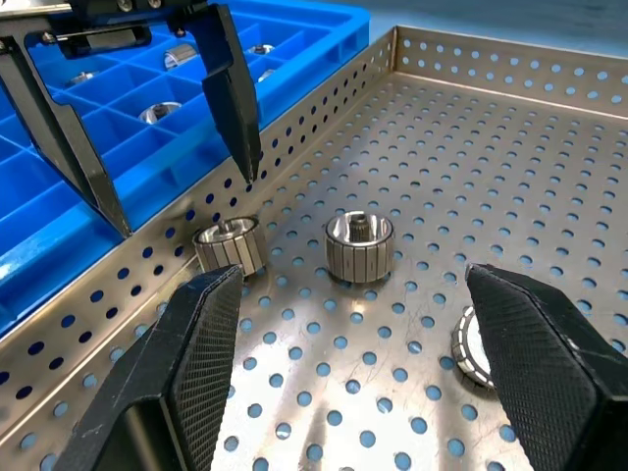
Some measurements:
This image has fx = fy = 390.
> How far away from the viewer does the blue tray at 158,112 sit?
about 10.9 in
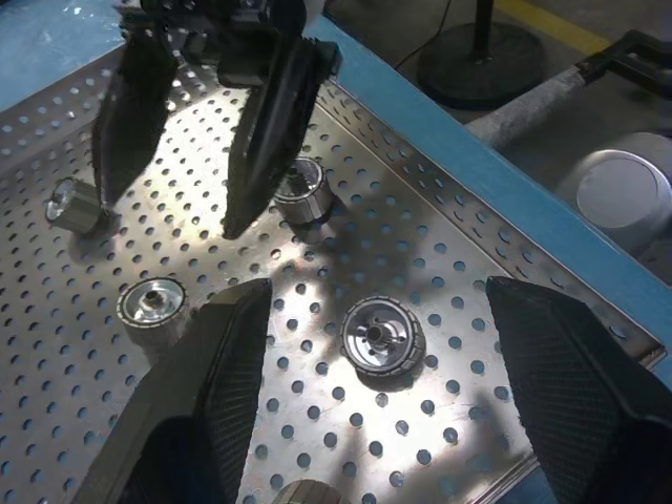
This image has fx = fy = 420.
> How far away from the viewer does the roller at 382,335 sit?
about 7.9 in
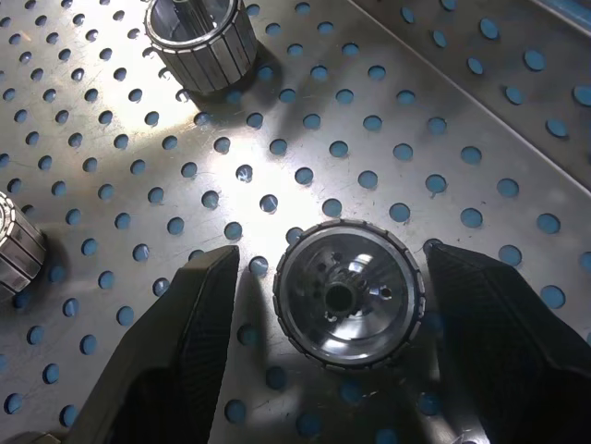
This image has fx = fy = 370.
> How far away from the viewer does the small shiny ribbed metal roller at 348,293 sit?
about 3.6 in
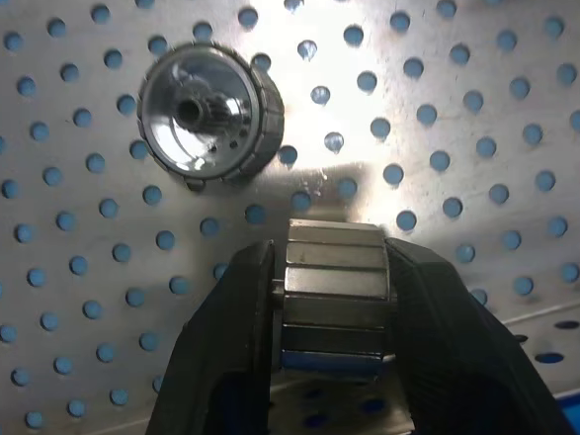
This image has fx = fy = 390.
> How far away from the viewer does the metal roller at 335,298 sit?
about 3.2 in
